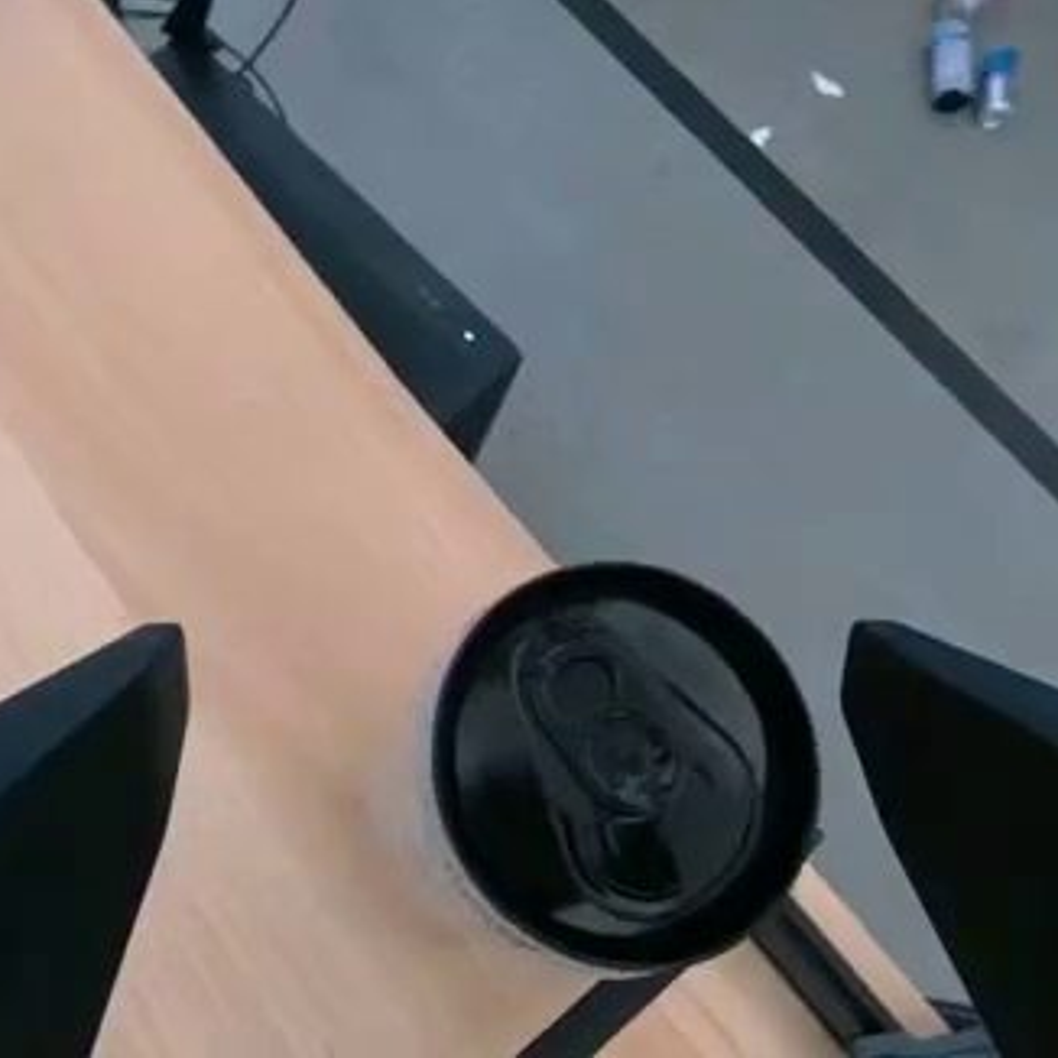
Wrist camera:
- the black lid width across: 54 millimeters
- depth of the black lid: 146 millimeters
